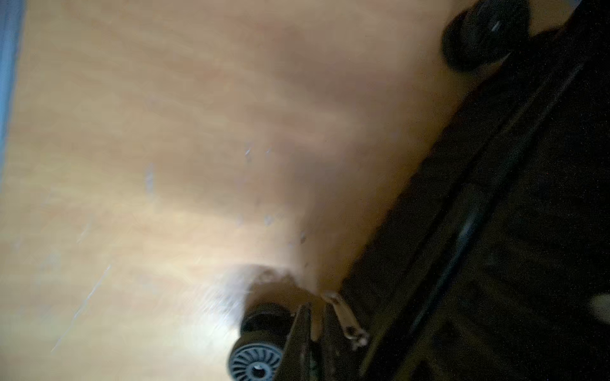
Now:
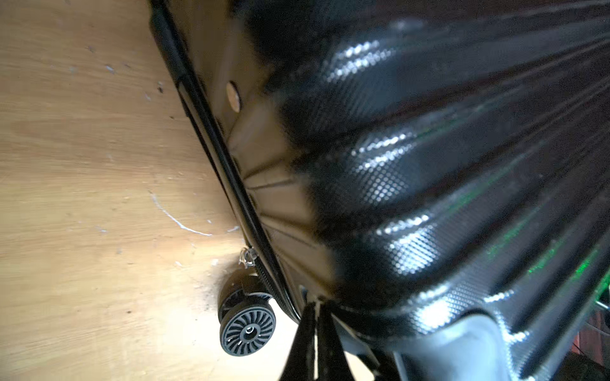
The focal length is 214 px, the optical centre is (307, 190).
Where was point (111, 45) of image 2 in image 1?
[269, 199]
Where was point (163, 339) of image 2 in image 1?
out of view
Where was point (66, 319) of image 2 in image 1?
out of view
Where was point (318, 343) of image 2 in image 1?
moved
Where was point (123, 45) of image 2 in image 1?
[278, 198]
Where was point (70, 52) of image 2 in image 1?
[237, 206]
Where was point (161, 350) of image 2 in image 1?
out of view
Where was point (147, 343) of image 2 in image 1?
out of view
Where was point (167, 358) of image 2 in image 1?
out of view
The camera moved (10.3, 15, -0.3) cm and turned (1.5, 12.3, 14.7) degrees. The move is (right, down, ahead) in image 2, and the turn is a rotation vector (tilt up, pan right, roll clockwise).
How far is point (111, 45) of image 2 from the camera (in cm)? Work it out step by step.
Same point in image 1: (269, 199)
Lens distortion: small, but non-square pixels can throw off triangulation
Depth by eye ≈ 19.2 cm
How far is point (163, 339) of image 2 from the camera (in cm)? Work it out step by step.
Same point in image 1: out of view, so can't triangulate
Depth by eye ≈ 20.8 cm
